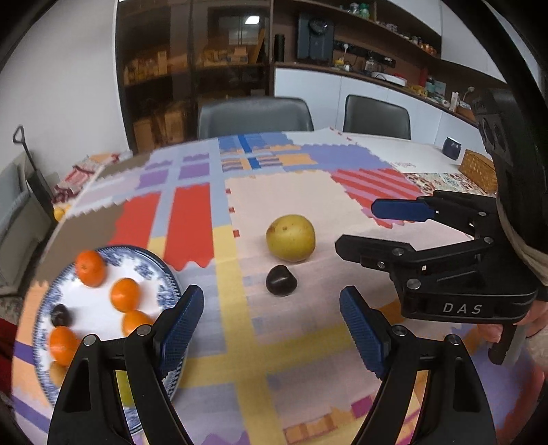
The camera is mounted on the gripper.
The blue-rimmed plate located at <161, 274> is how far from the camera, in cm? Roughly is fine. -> Looks like 19 cm.
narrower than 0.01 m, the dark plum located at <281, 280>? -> Nope
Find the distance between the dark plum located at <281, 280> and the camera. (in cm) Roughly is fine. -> I'd say 18 cm.
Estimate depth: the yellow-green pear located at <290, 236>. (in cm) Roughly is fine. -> Estimated at 19 cm.
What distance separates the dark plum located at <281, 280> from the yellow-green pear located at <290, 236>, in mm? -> approx 41 mm
